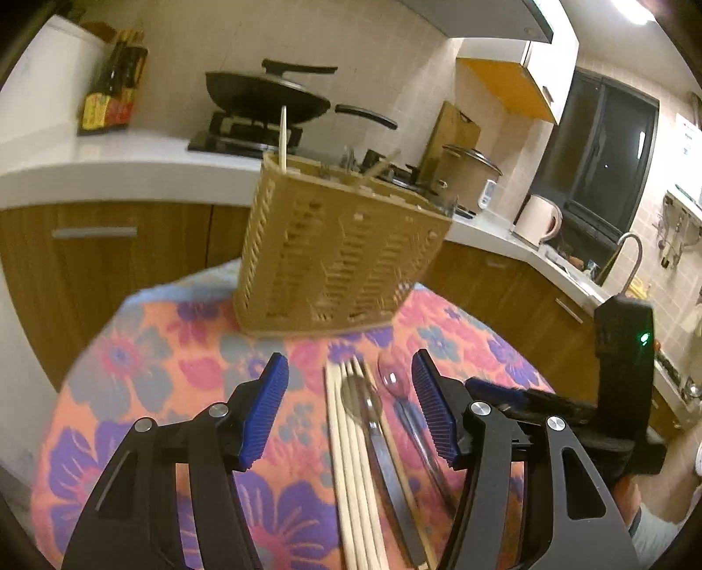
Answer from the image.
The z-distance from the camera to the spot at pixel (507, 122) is 116.9 centimeters.
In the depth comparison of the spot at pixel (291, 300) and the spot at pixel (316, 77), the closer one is the spot at pixel (291, 300).
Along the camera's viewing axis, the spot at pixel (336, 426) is 17.8 centimeters out.
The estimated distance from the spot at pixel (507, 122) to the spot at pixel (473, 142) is 33.4 centimeters.
